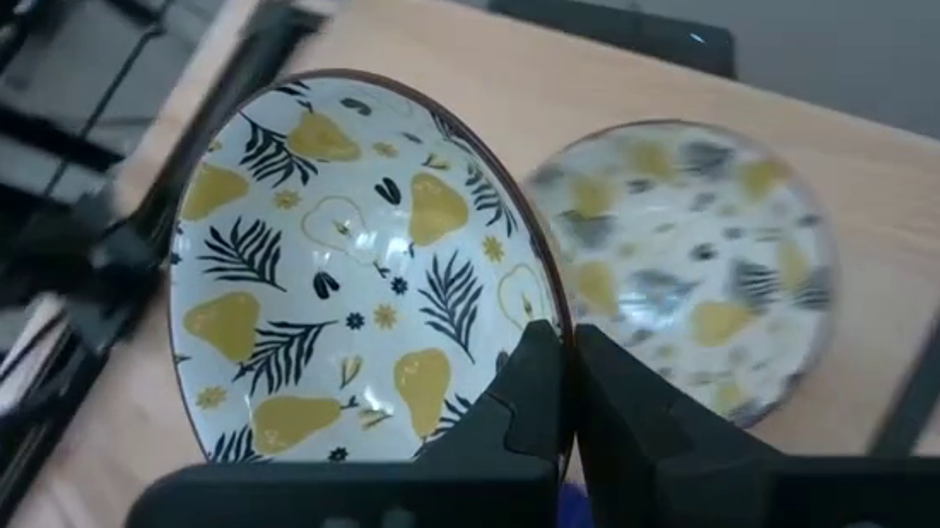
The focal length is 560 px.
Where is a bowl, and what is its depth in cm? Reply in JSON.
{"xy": [682, 212], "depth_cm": 23.3}
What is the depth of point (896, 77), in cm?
96.0
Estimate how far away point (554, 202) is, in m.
0.230
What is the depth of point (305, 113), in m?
0.145
